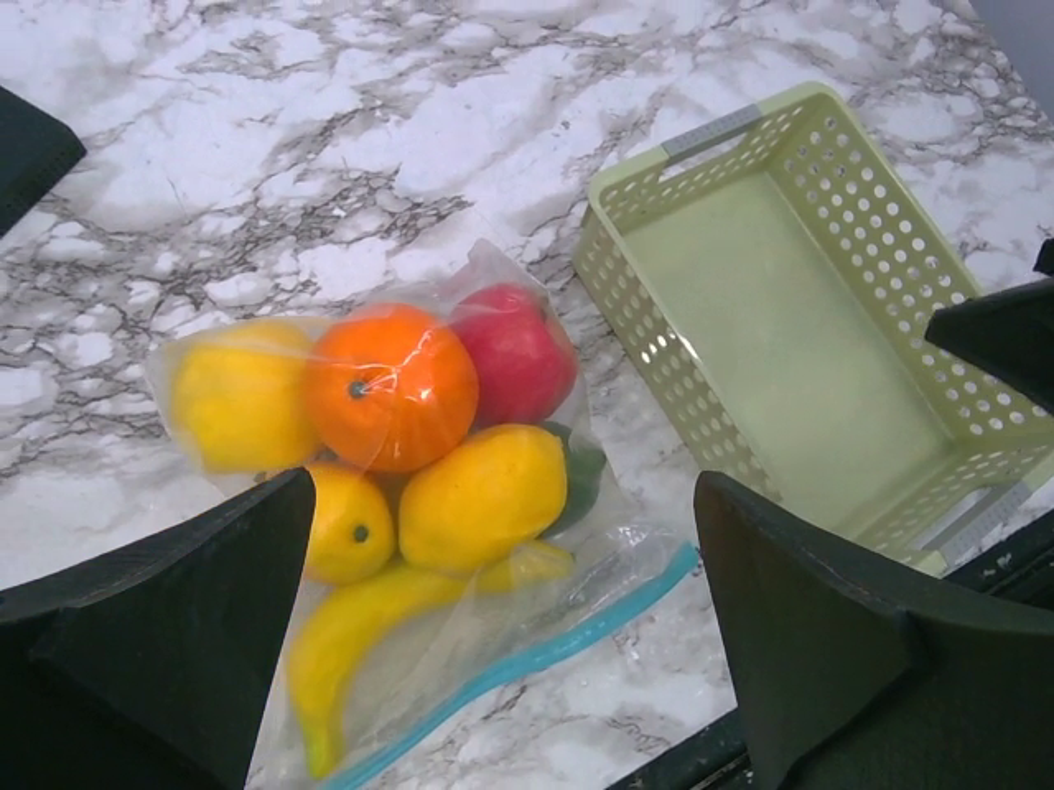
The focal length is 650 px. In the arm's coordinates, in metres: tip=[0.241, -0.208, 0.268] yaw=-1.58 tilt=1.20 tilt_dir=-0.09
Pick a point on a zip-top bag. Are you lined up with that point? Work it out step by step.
Zip-top bag: at (570, 568)
Going straight down, the gripper lands at: (456, 544)
Error right in the image: about 0.076 m
Error up in the image: about -0.003 m
Image right, in the arm's axes = (cos(yaw), sin(yaw)) = (cos(-1.58), sin(-1.58)) = (-0.009, -1.000)
Image up, in the arm's axes = (-sin(yaw), cos(yaw)) = (1.000, -0.009)
Move = error right * image right + error up * image up = 0.076 * (-0.009, -1.000) + (-0.003) * (1.000, -0.009) = (-0.004, -0.076) m
Target = tip + move = (0.241, -0.208) + (-0.004, -0.076) = (0.237, -0.284) m
Distance to move = sqrt((-0.004)^2 + (-0.076)^2) = 0.076 m
Lined up (within 0.02 m)? 0.076 >= 0.02, so no
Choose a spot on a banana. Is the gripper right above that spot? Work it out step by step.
Banana: at (354, 642)
Going straight down, the gripper lands at: (456, 544)
Error right in the image: about -0.043 m
Error up in the image: about -0.041 m
Image right, in the arm's axes = (cos(yaw), sin(yaw)) = (cos(-1.58), sin(-1.58)) = (-0.009, -1.000)
Image up, in the arm's axes = (-sin(yaw), cos(yaw)) = (1.000, -0.009)
Move = error right * image right + error up * image up = -0.043 * (-0.009, -1.000) + (-0.041) * (1.000, -0.009) = (-0.041, 0.043) m
Target = tip + move = (0.241, -0.208) + (-0.041, 0.043) = (0.200, -0.165) m
Distance to move = sqrt((-0.041)^2 + 0.043^2) = 0.059 m
Lined up (within 0.02 m)? 0.059 >= 0.02, so no
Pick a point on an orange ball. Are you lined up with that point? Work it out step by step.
Orange ball: at (389, 389)
Going straight down, the gripper lands at: (456, 544)
Error right in the image: about -0.032 m
Error up in the image: about 0.058 m
Image right, in the arm's axes = (cos(yaw), sin(yaw)) = (cos(-1.58), sin(-1.58)) = (-0.009, -1.000)
Image up, in the arm's axes = (-sin(yaw), cos(yaw)) = (1.000, -0.009)
Move = error right * image right + error up * image up = -0.032 * (-0.009, -1.000) + 0.058 * (1.000, -0.009) = (0.058, 0.031) m
Target = tip + move = (0.241, -0.208) + (0.058, 0.031) = (0.299, -0.177) m
Distance to move = sqrt(0.058^2 + 0.031^2) = 0.066 m
Lined up (within 0.02 m)? 0.066 >= 0.02, so no
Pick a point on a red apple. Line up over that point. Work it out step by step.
Red apple: at (516, 354)
Going straight down, the gripper lands at: (456, 544)
Error right in the image: about 0.026 m
Error up in the image: about 0.091 m
Image right, in the arm's axes = (cos(yaw), sin(yaw)) = (cos(-1.58), sin(-1.58)) = (-0.009, -1.000)
Image up, in the arm's axes = (-sin(yaw), cos(yaw)) = (1.000, -0.009)
Move = error right * image right + error up * image up = 0.026 * (-0.009, -1.000) + 0.091 * (1.000, -0.009) = (0.091, -0.027) m
Target = tip + move = (0.241, -0.208) + (0.091, -0.027) = (0.332, -0.235) m
Distance to move = sqrt(0.091^2 + (-0.027)^2) = 0.095 m
Already lined up (within 0.02 m)? 0.095 >= 0.02, so no
